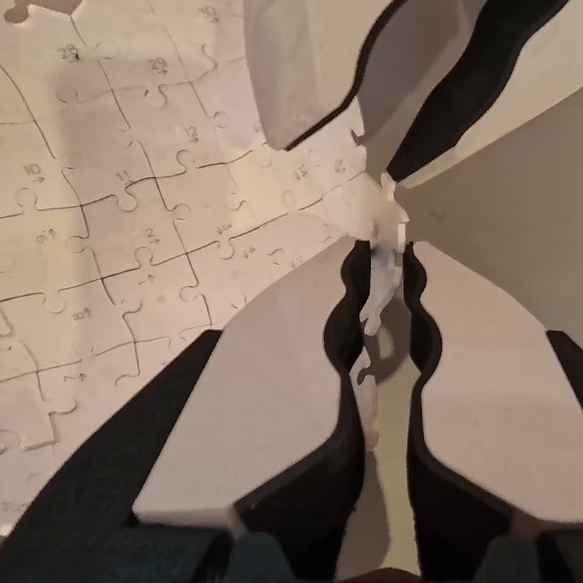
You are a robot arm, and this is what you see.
The 3D distance between pixel column 144, row 122 and pixel column 445, row 452 comes to 13.7 centimetres.
From the viewpoint of this photo, pixel column 483, row 330 is 8.8 centimetres away.
The distance from the camera to pixel column 445, row 452 is 6.8 centimetres.
The nearer to the camera, of pixel column 138, row 460 and pixel column 144, row 122, is pixel column 138, row 460.
Along the camera's viewing axis, pixel column 153, row 111 is 16.0 centimetres out.
The straight-line distance between pixel column 138, row 460 and pixel column 153, row 111 is 11.7 centimetres.
Measured in 3D, the distance from pixel column 567, row 319 to pixel column 43, row 434 is 19.0 centimetres.
